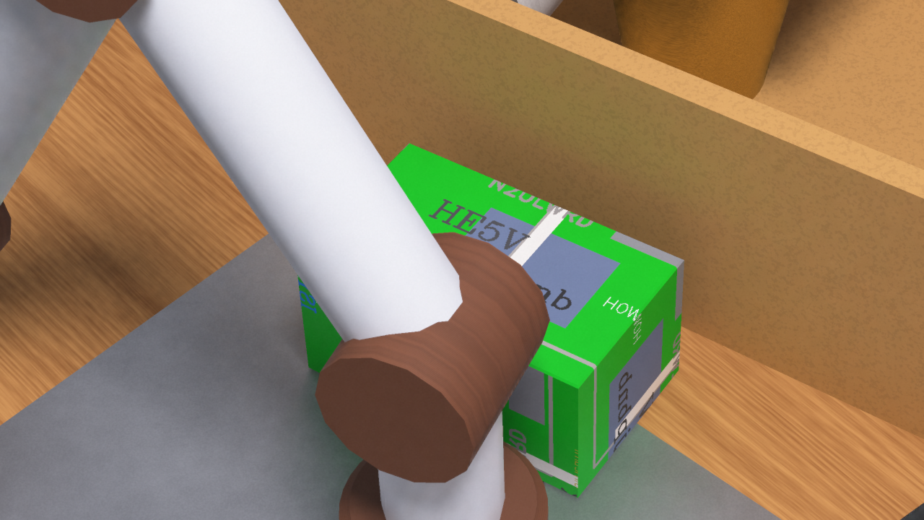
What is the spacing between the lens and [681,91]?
84.8 cm

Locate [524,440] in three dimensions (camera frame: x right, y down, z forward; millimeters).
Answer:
(23, 68, 863)

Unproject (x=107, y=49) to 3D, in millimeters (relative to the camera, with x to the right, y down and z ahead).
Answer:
(-164, -98, 1065)

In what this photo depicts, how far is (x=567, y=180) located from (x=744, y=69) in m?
0.124

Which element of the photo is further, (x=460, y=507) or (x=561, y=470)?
(x=561, y=470)

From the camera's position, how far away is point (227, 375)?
0.918 meters

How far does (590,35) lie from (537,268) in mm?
91

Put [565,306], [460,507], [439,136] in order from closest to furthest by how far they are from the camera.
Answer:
[460,507], [565,306], [439,136]

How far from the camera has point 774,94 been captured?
1022 mm

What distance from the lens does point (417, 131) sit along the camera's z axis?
0.953m

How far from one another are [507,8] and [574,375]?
0.153m

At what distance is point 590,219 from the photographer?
922mm

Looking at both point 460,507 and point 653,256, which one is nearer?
point 460,507

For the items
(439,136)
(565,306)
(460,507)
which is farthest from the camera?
(439,136)

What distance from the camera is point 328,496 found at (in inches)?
34.33

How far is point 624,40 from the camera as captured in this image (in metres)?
1.005

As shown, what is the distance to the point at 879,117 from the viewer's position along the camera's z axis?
1.009 m

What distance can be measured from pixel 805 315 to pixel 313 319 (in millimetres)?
190

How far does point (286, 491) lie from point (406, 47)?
0.610ft

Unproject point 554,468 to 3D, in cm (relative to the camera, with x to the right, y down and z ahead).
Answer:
(3.5, 7.8, 86.3)

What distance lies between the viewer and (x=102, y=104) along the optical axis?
103.7 centimetres

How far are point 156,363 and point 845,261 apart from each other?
27.8 centimetres
